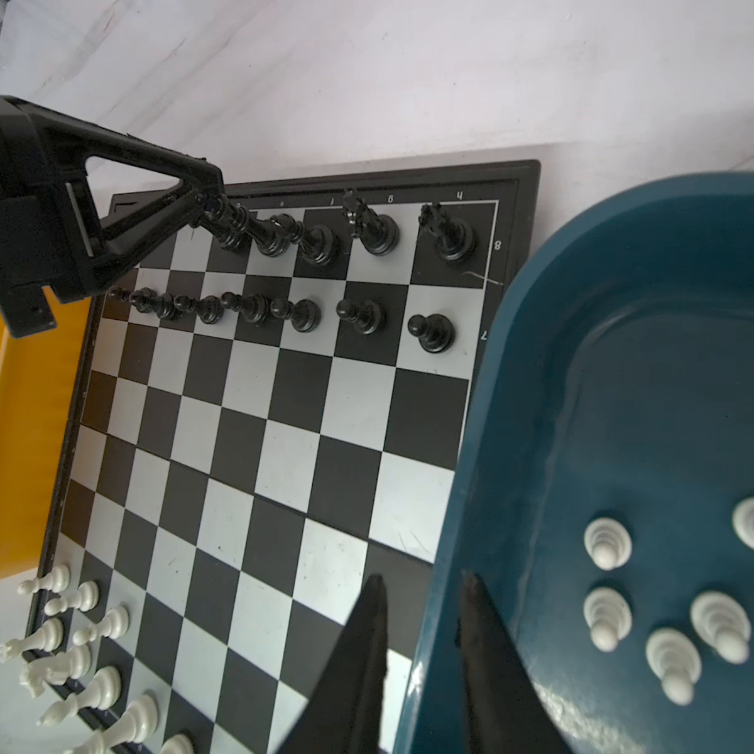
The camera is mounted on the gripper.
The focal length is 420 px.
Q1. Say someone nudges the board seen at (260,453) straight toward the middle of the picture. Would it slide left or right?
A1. right

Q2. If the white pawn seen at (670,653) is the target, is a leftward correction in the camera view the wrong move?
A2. yes

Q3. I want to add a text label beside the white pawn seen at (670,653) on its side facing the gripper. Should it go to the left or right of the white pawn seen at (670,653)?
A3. left

